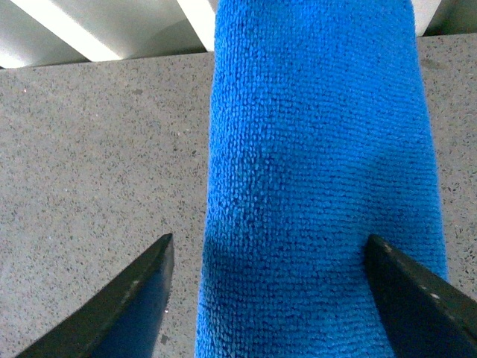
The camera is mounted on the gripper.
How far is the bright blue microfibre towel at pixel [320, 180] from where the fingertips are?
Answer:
29 mm.
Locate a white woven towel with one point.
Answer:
No white woven towel visible.
